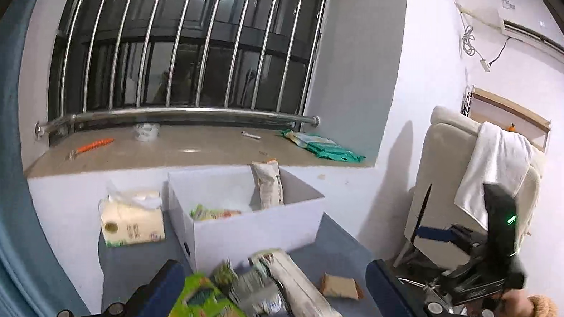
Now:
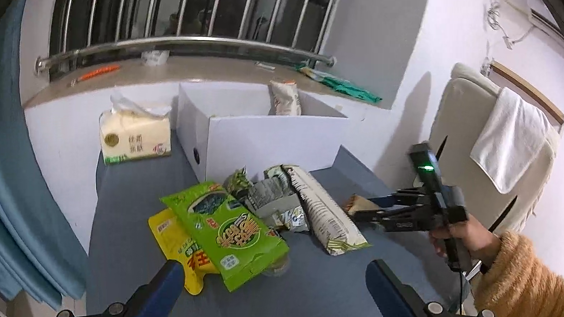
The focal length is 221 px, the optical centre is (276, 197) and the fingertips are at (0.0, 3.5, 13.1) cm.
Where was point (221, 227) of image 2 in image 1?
out of view
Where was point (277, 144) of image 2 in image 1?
[259, 233]
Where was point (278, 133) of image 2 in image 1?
[258, 225]
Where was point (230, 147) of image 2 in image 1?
[215, 244]
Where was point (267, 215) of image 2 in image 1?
[247, 307]
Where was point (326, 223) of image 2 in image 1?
[302, 306]
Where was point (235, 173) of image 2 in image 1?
[221, 265]
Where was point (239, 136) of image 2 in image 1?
[222, 235]
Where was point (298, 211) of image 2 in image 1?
[276, 299]
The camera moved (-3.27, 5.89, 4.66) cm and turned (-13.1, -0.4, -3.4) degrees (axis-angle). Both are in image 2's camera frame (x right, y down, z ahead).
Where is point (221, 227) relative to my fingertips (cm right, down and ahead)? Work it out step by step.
Match in image 1: out of view, so can't triangulate
Depth ≈ 22.3 cm
Right of the camera ≈ -5.8 cm
Down from the camera ≈ 3.2 cm
From the fingertips = (right, down, depth) - fingertips = (-5.8, 3.2, 22.3) - (0.0, 3.5, 13.1) = (-5.8, -0.3, 9.2) cm
Would closing now pinch that exact spot? no
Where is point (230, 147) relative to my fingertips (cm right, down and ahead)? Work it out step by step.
Match in image 1: (215, 244)
Lens distortion: too large to triangulate
Depth ≈ 29.3 cm
Right of the camera ≈ -6.3 cm
Down from the camera ≈ -6.8 cm
From the fingertips = (right, down, depth) - fingertips = (-6.3, -6.8, 29.3) - (0.0, 3.5, 13.1) = (-6.3, -10.3, 16.2) cm
Would closing now pinch that exact spot? no
